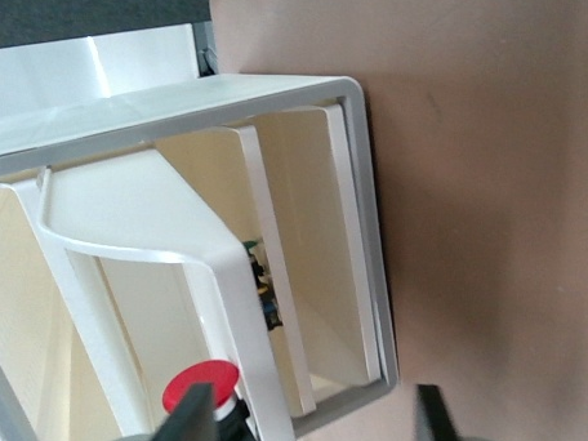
[request] is pixel (232, 335) closer than 40 centimetres to the camera
Reply YES or NO.
[reply] YES.
[request] What distance separates pixel (365, 266) from pixel (538, 174)?
[reply] Close to 19.8 centimetres.
[request] which one closer to camera, pixel (538, 174) or pixel (528, 432)?
[reply] Closer: pixel (538, 174)
[request] What depth does the camera see pixel (244, 71) at?
[reply] It's 64.3 centimetres away.
[request] how about pixel (16, 387), is it farther than 20 centimetres from the camera
Reply YES or NO.
[reply] YES.
[request] Camera-to-pixel (365, 266) range?
[reply] Somewhere near 40.4 centimetres.
[request] How much is the distance from pixel (528, 432) to pixel (244, 71)?
[reply] About 52.0 centimetres.
[request] distance pixel (232, 335) and pixel (16, 387)
[reply] 21.3 centimetres
